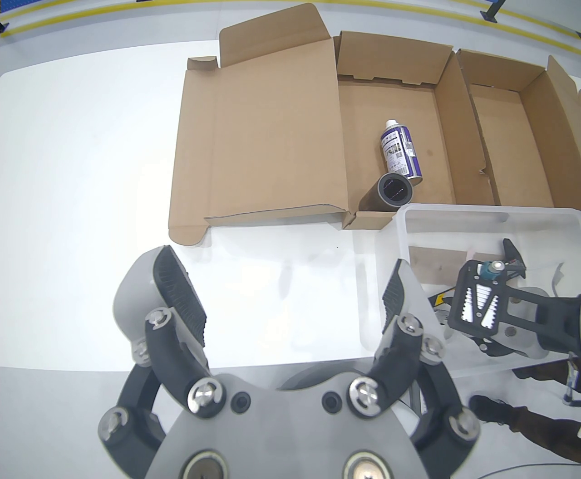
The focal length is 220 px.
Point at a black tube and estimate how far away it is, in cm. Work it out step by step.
Location: (392, 192)
Edges: (385, 174), (385, 211)
Apparent span = 211 - 174 = 37 px
Physical span ≈ 4.9 cm
Depth = focal length × physical span / apparent span = 220 × 4.9 / 37 = 29.1 cm
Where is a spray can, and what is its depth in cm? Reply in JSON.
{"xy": [398, 149], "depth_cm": 33.1}
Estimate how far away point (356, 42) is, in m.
0.344
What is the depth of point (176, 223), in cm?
33.2
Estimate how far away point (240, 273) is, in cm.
33.1
